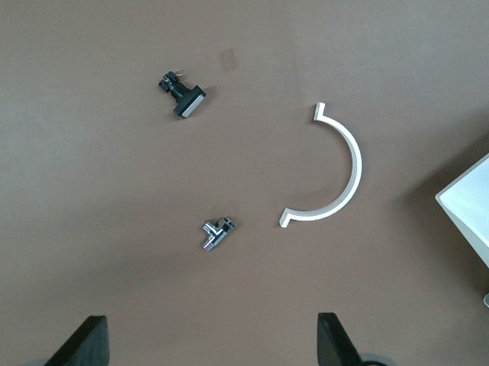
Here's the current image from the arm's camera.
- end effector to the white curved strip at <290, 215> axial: 376 mm
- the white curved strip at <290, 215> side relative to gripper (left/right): right
